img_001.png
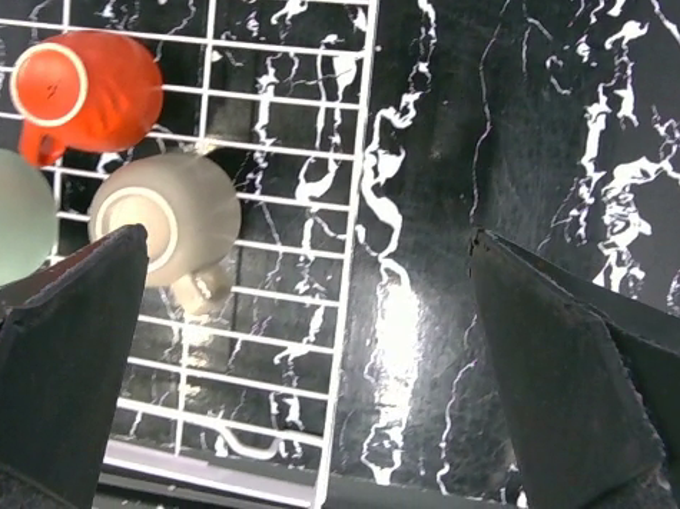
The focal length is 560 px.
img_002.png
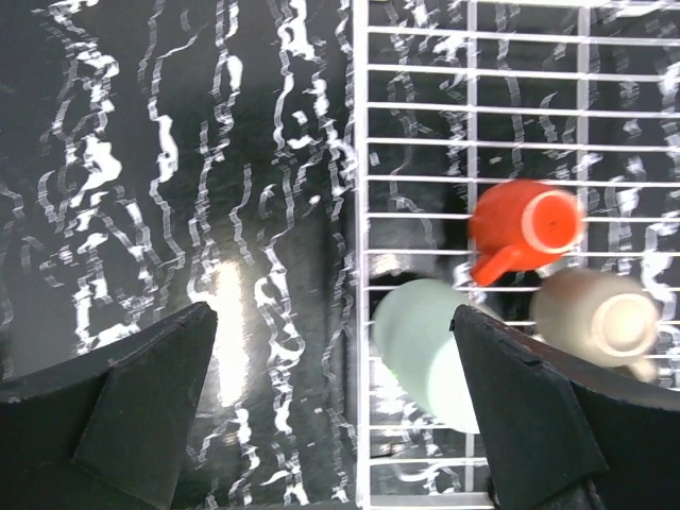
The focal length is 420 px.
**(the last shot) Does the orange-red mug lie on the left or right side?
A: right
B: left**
A

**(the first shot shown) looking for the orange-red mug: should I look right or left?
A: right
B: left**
B

